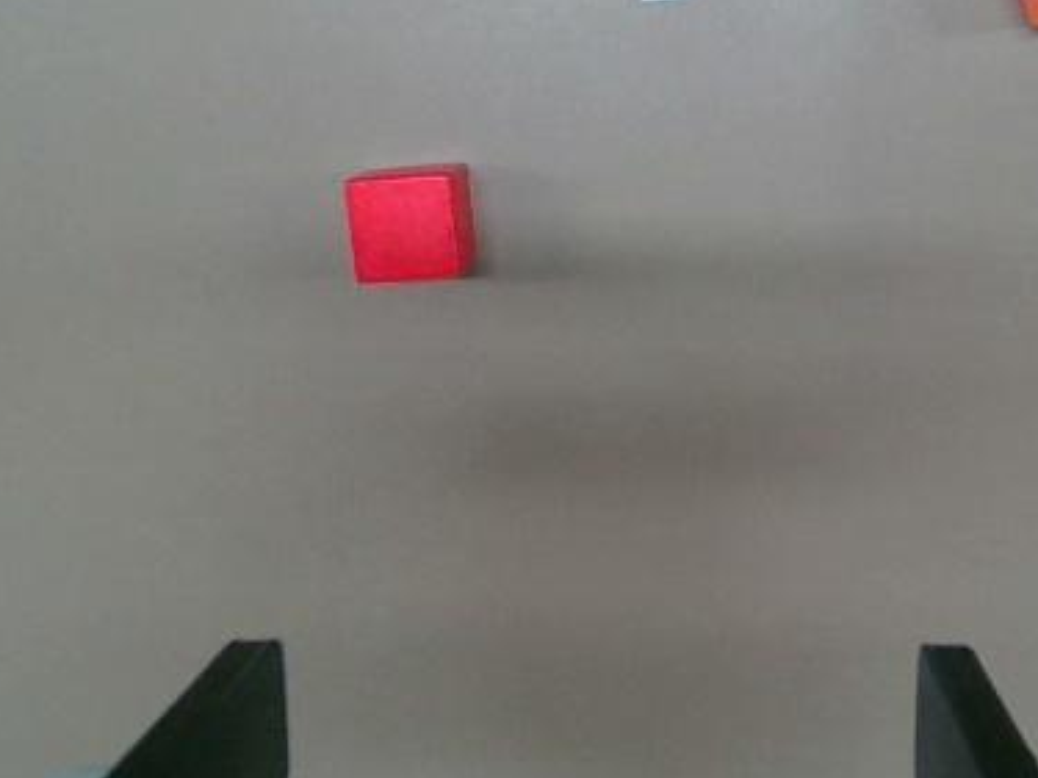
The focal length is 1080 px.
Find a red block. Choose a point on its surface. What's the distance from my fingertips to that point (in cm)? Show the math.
Where the fingertips would meet: at (605, 669), depth ≈ 16.4 cm
Red block: at (408, 217), depth ≈ 49.3 cm
Ahead = object depth − fingertip depth = 49.3 − 16.4 = 32.9 cm
Right of the fingertips ≈ -11.1 cm
Down from the fingertips ≈ -8.4 cm
Total distance = √(ahead² + right² + down²) = √(32.9² + (-11.1)² + (-8.4)²) = 35.7 cm
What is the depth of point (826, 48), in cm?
52.7
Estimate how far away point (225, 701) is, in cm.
13.1
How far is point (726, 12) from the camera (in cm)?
52.2
